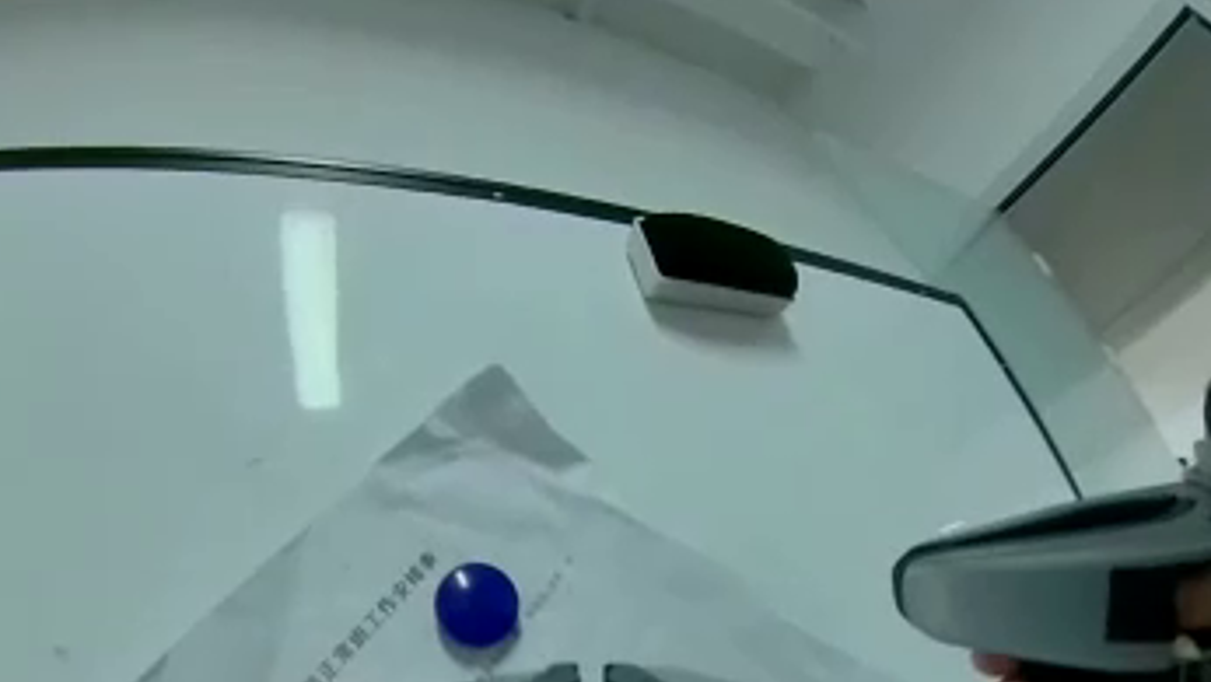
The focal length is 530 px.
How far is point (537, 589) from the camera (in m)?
0.19
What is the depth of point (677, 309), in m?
0.32
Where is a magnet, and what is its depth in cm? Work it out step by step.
Position in the image: (477, 603)
Edges: (477, 561), (477, 652)
Size in pixels = 652 − 561 = 91 px
Physical size ≈ 3.1 cm
Distance from the camera = focal length × physical size / size in pixels = 530 × 3.1 / 91 = 18.1 cm
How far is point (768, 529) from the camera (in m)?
0.25
